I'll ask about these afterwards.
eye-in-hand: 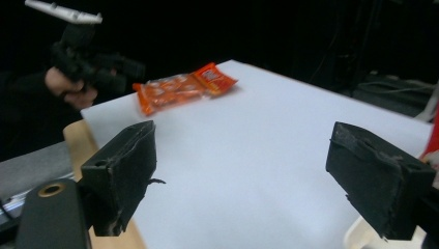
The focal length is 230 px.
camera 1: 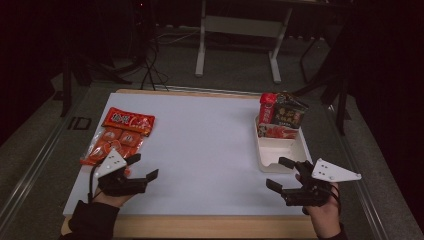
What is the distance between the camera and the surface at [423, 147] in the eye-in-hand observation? 0.361 meters
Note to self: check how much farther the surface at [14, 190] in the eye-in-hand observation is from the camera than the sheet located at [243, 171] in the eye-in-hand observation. 0.860 meters
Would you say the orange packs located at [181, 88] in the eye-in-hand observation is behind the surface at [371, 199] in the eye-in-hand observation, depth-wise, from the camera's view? yep
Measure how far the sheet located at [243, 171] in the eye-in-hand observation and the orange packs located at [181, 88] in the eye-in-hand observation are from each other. 0.317 meters
